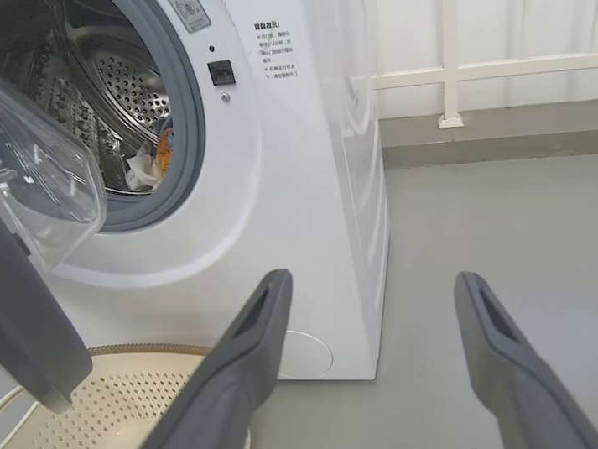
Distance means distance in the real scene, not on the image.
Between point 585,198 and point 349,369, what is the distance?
0.696 meters

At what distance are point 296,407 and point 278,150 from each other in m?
0.378

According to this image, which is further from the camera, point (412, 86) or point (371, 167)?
point (412, 86)

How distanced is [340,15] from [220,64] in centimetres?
14.7

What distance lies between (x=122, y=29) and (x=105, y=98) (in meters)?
0.120

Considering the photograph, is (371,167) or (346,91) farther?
(371,167)

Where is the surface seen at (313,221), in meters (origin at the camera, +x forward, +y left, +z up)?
(0.440, -0.016, 0.003)

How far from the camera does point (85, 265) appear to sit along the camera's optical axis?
1.904 ft

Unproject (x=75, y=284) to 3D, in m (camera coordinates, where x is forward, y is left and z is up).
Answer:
(0.583, 0.289, -0.078)

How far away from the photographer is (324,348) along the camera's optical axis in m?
0.551

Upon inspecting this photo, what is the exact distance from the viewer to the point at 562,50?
0.991 meters

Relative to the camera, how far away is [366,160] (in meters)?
0.564

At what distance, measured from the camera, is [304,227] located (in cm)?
44.7

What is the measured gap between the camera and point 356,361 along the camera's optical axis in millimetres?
555

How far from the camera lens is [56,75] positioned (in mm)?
707

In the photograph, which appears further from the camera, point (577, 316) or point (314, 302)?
point (577, 316)

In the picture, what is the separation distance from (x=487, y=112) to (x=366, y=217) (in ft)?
2.789

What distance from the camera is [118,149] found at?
0.722m

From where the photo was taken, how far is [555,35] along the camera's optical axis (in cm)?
97.1

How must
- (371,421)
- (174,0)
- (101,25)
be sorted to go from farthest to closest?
(101,25) > (371,421) > (174,0)

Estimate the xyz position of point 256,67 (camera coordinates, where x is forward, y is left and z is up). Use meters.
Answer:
(0.363, 0.036, 0.136)

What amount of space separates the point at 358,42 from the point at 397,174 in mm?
610

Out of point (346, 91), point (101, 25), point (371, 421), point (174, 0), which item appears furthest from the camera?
point (101, 25)
